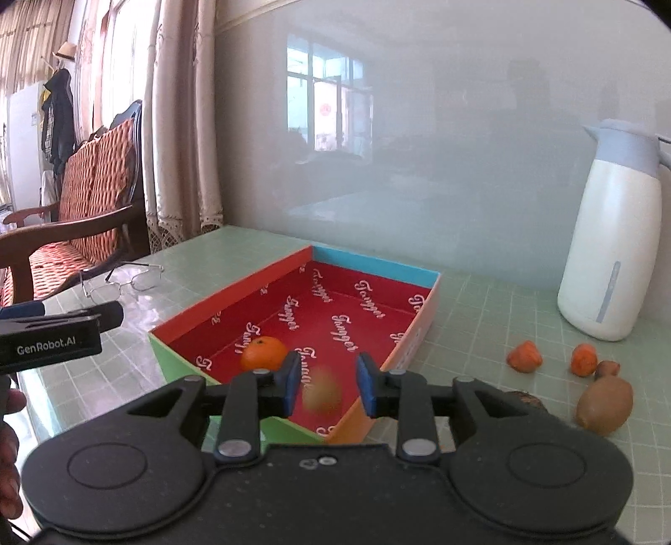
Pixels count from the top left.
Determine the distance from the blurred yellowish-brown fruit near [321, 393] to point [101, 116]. About 205.8 cm.
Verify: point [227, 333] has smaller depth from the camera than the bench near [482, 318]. Yep.
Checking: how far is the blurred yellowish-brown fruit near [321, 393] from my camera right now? About 23.8 cm.
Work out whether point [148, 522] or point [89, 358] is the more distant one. Point [89, 358].
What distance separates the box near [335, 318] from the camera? About 33.8 cm.
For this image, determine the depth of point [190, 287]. About 40.5 cm.
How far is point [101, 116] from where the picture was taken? About 129.9 cm.
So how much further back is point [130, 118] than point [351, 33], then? About 35.2 cm.
